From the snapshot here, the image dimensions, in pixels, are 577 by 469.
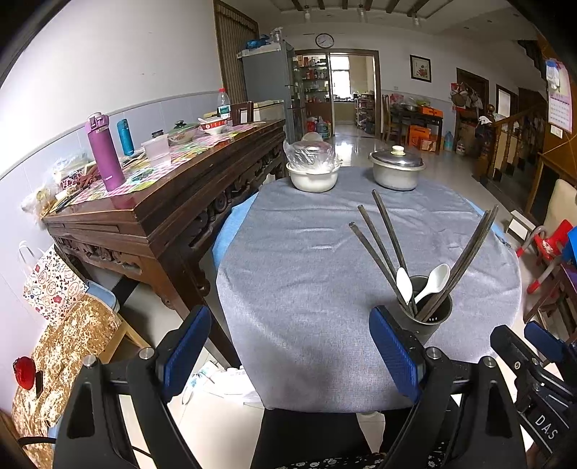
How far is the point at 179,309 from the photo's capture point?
478 mm

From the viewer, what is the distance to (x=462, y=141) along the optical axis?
318.0 centimetres

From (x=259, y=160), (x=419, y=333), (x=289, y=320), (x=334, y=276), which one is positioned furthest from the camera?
(x=259, y=160)

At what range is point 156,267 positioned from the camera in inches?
15.19

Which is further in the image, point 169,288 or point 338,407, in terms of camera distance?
point 169,288

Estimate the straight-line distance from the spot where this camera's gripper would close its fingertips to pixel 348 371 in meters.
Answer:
0.212

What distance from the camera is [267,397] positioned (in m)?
0.281

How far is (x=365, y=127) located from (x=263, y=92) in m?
2.817

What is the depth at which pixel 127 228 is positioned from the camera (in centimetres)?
33.2

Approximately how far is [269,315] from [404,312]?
0.216 m

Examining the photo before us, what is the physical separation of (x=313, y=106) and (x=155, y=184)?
4.549 metres

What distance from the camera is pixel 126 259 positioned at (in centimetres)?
41.2

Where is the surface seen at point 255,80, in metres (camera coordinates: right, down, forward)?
(-0.448, -2.287, 2.385)

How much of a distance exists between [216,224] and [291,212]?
211 mm

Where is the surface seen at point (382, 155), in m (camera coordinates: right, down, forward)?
(0.322, -0.315, 0.662)

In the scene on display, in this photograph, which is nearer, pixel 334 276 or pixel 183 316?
pixel 334 276

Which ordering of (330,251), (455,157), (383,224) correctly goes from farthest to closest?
(455,157) > (383,224) > (330,251)

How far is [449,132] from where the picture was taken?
10.844 feet

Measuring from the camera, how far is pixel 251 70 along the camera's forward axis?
90.16 inches

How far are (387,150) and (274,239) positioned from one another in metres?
0.525

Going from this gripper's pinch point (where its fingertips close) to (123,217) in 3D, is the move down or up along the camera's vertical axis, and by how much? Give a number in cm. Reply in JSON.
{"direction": "up", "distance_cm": 8.8}

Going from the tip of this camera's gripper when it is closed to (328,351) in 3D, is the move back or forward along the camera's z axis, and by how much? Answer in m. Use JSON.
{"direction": "forward", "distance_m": 0.166}

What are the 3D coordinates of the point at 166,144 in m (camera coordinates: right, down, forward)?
(-0.310, -0.263, 0.459)

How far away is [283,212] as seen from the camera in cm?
61.8

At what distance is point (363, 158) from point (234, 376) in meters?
3.111

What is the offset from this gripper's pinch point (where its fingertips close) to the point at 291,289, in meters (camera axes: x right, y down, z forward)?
(0.007, 0.042, 0.266)

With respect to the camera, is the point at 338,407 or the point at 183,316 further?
the point at 183,316
